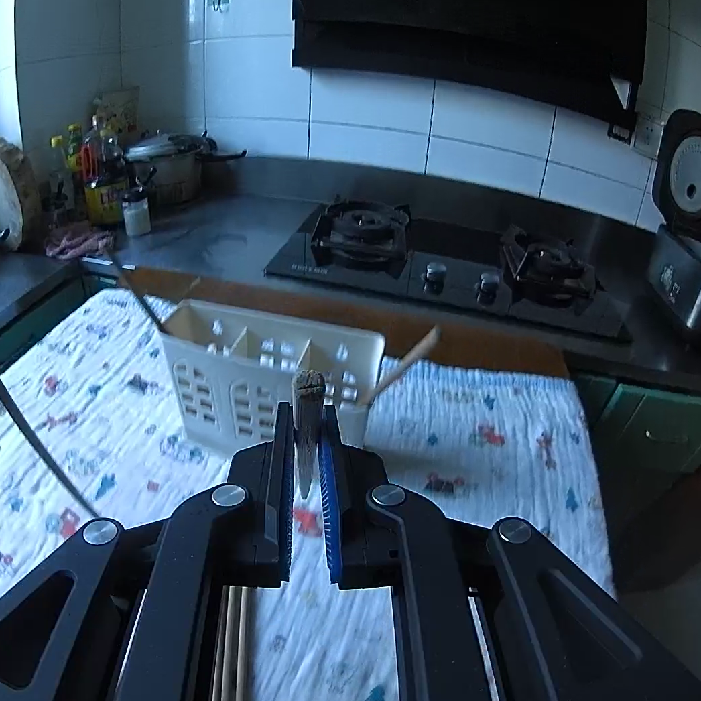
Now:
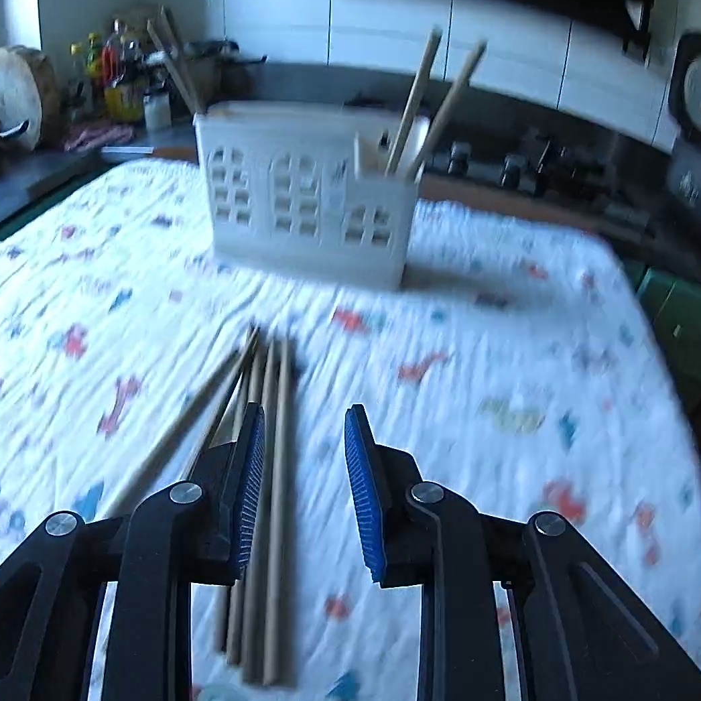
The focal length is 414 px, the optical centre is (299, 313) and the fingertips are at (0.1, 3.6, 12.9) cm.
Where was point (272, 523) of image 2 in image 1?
[236, 696]
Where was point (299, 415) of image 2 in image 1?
[257, 613]
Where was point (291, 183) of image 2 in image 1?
[249, 403]
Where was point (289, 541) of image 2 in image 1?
out of view
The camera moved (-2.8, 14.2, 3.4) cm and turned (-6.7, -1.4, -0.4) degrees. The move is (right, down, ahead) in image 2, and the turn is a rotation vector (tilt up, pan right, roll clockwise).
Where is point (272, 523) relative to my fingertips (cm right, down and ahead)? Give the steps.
Same point in image 1: (236, 696)
Lens distortion: too large to triangulate
Depth ≈ 20.1 cm
Right of the camera ≈ -1.5 cm
Down from the camera ≈ 11.2 cm
From the fingertips = (right, down, depth) - fingertips = (-1.5, 11.2, 20.1) - (0.1, 3.6, 12.9) = (-1.6, 7.6, 7.2) cm
Would closing now pinch that exact spot? no
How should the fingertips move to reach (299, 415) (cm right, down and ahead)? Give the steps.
Same point in image 1: (257, 613)
Lens distortion: too large to triangulate
Depth ≈ 26.1 cm
Right of the camera = (x - centre x) * depth / focal length = (299 - 299) * 26.1 / 414 = 0.0 cm
Down from the camera = (y - centre y) * depth / focal length = (415 - 313) * 26.1 / 414 = 6.4 cm
From the fingertips = (right, down, depth) - fingertips = (0.0, 6.4, 26.1) - (0.1, 3.6, 12.9) = (-0.1, 2.8, 13.2) cm
Would closing now pinch that exact spot? no
